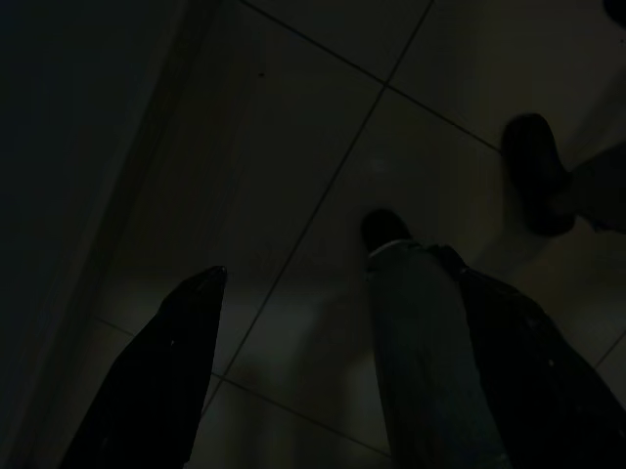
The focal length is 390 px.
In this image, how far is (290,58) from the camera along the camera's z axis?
0.55m

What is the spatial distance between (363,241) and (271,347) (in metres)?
0.24

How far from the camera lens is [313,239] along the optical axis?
24.39 inches

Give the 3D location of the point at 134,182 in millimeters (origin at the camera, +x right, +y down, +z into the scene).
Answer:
(-262, -80, 565)

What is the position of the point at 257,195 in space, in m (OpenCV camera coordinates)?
(-0.087, -0.063, 0.601)

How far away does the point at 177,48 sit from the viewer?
1.604 feet

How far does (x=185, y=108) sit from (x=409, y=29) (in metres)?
0.33

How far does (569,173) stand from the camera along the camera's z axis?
0.51 m

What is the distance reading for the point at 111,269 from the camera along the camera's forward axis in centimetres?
62.5

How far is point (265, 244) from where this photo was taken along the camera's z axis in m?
0.62

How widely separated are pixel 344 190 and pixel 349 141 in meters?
0.07

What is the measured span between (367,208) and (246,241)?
0.20 m

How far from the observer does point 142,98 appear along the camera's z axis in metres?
0.49

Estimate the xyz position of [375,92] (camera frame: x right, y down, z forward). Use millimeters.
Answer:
(86, -208, 562)

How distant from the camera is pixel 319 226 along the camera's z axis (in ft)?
2.01

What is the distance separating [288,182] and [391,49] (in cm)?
23.8

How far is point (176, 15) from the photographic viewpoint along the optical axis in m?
0.46

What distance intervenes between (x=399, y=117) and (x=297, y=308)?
0.34 m
